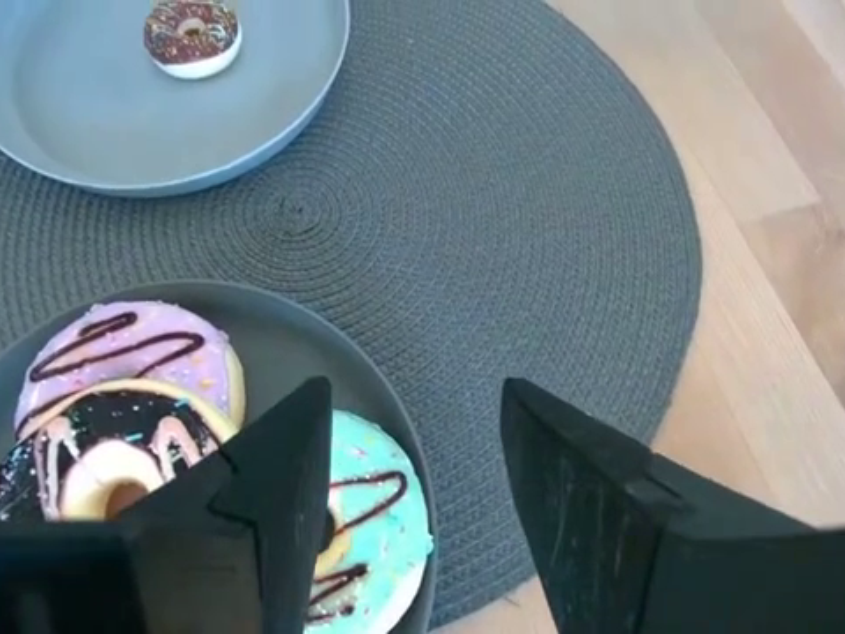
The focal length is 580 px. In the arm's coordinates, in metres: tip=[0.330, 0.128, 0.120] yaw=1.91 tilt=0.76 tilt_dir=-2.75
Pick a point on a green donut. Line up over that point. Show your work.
Green donut: at (379, 511)
Spot straight below the gripper: (415, 477)
Gap right in the image ≈ -0.013 m
Gap up in the image ≈ -0.011 m
Image right, in the arm's axes = (cos(yaw), sin(yaw)) = (cos(1.91), sin(1.91)) = (-0.333, 0.943)
Image up, in the arm's axes = (-sin(yaw), cos(yaw)) = (-0.943, -0.333)
Move = gap right × image right + gap up × image up = -0.013 × (-0.333, 0.943) + (-0.011) × (-0.943, -0.333) = (0.015, -0.009) m
Target = tip + move = (0.330, 0.128) + (0.015, -0.009) = (0.345, 0.119) m
Length of the move = √(0.015² + (-0.009)²) = 0.017 m
Already lined up (within 0.02 m)? 0.017 < 0.02, so yes
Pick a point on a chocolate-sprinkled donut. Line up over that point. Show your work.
Chocolate-sprinkled donut: at (99, 467)
Spot straight below the gripper: (415, 477)
Gap right in the image ≈ -0.094 m
Gap up in the image ≈ -0.001 m
Image right, in the arm's axes = (cos(yaw), sin(yaw)) = (cos(1.91), sin(1.91)) = (-0.333, 0.943)
Image up, in the arm's axes = (-sin(yaw), cos(yaw)) = (-0.943, -0.333)
Move = gap right × image right + gap up × image up = -0.094 × (-0.333, 0.943) + (-0.001) × (-0.943, -0.333) = (0.032, -0.088) m
Target = tip + move = (0.330, 0.128) + (0.032, -0.088) = (0.362, 0.040) m
Length of the move = √(0.032² + (-0.088)²) = 0.094 m
Already lined up (within 0.02 m)? 0.094 ≥ 0.02, so no
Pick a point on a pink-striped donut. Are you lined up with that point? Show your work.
Pink-striped donut: at (132, 360)
Spot straight below the gripper: (415, 477)
Gap right in the image ≈ -0.101 m
Gap up in the image ≈ 0.041 m
Image right, in the arm's axes = (cos(yaw), sin(yaw)) = (cos(1.91), sin(1.91)) = (-0.333, 0.943)
Image up, in the arm's axes = (-sin(yaw), cos(yaw)) = (-0.943, -0.333)
Move = gap right × image right + gap up × image up = -0.101 × (-0.333, 0.943) + 0.041 × (-0.943, -0.333) = (-0.005, -0.109) m
Target = tip + move = (0.330, 0.128) + (-0.005, -0.109) = (0.325, 0.019) m
Length of the move = √((-0.005)² + (-0.109)²) = 0.109 m
Lined up (within 0.02 m)? 0.109 ≥ 0.02, so no
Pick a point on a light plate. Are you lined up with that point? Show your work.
Light plate: at (74, 106)
Spot straight below the gripper: (415, 477)
Gap right in the image ≈ -0.165 m
Gap up in the image ≈ 0.182 m
Image right, in the arm's axes = (cos(yaw), sin(yaw)) = (cos(1.91), sin(1.91)) = (-0.333, 0.943)
Image up, in the arm's axes = (-sin(yaw), cos(yaw)) = (-0.943, -0.333)
Move = gap right × image right + gap up × image up = -0.165 × (-0.333, 0.943) + 0.182 × (-0.943, -0.333) = (-0.117, -0.216) m
Target = tip + move = (0.330, 0.128) + (-0.117, -0.216) = (0.213, -0.088) m
Length of the move = √((-0.117)² + (-0.216)²) = 0.246 m
Lined up (within 0.02 m)? 0.246 ≥ 0.02, so no
